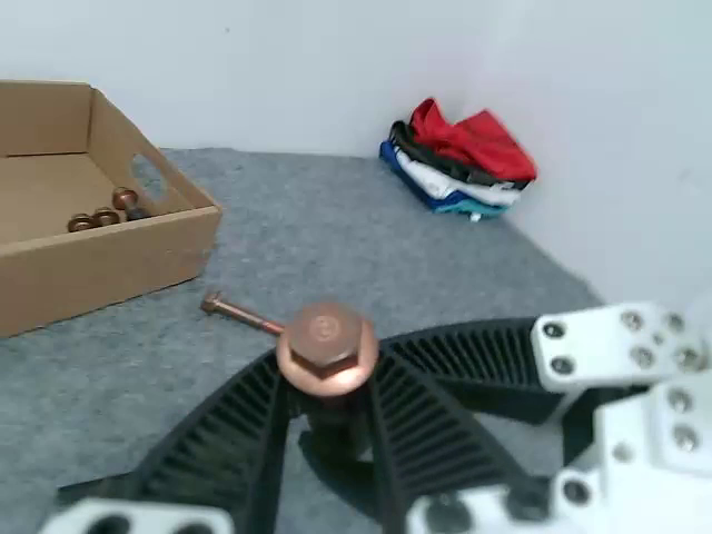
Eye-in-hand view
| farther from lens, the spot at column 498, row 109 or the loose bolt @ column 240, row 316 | The spot at column 498, row 109 |
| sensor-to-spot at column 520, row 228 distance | 77.6 centimeters |
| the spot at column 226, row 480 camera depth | 7.9 centimeters |
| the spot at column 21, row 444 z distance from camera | 25.8 centimeters |
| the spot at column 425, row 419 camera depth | 9.1 centimeters |
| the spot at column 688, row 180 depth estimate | 59.5 centimeters |
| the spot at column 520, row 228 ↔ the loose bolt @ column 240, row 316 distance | 53.3 centimeters |
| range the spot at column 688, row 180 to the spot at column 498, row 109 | 29.0 centimeters |
